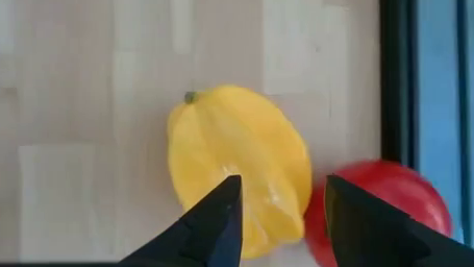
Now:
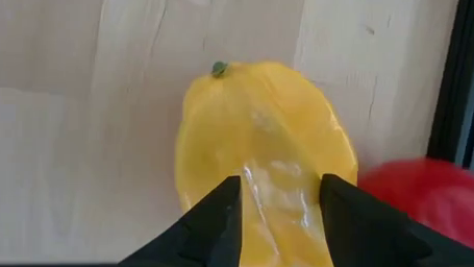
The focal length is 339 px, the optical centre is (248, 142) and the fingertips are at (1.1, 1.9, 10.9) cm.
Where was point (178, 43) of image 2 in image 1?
[173, 86]
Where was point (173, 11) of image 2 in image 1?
[164, 63]
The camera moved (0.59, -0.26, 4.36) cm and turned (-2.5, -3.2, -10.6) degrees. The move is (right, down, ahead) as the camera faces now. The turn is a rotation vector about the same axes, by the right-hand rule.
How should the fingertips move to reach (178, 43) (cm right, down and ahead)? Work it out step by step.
Match in image 1: (173, 86)
Lens distortion: small
Without the rotation = (173, 86) rotated by (2.5, 3.2, 10.6) degrees = (205, 60)
Shift in x = 205 - 178 = 27 px
Pixels from centre = 205 - 248 = -43 px
Depth = (focal length · move right - pixels from centre · move ahead) / shift = (339 · 0.59 - (-43) · 4.36) / 27 = (200.01 - (-187.48)) / 27 = 387.49 / 27 = 14.4 cm
Right of the camera = (x - centre x) · depth / focal length = (178 - 248) · 14.4 / 339 = -3.0 cm
Down from the camera = (y - centre y) · depth / focal length = (43 - 142) · 14.4 / 339 = -4.2 cm
From the fingertips = (right, down, depth) - fingertips = (-3.0, -4.2, 14.4) - (1.1, 1.9, 10.9) = (-4.1, -6.1, 3.5) cm
Between the fingers? no
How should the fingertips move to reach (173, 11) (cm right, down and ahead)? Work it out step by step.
Match in image 1: (164, 63)
Lens distortion: small
Without the rotation = (164, 63) rotated by (2.5, 3.2, 10.6) degrees = (200, 36)
Shift in x = 200 - 173 = 27 px
Pixels from centre = 200 - 248 = -48 px
Depth = (focal length · move right - pixels from centre · move ahead) / shift = (339 · 0.59 - (-48) · 4.36) / 27 = (200.01 - (-209.28)) / 27 = 409.29 / 27 = 15.2 cm
Right of the camera = (x - centre x) · depth / focal length = (173 - 248) · 15.2 / 339 = -3.4 cm
Down from the camera = (y - centre y) · depth / focal length = (11 - 142) · 15.2 / 339 = -5.9 cm
From the fingertips = (right, down, depth) - fingertips = (-3.4, -5.9, 15.2) - (1.1, 1.9, 10.9) = (-4.5, -7.8, 4.3) cm
Between the fingers? no
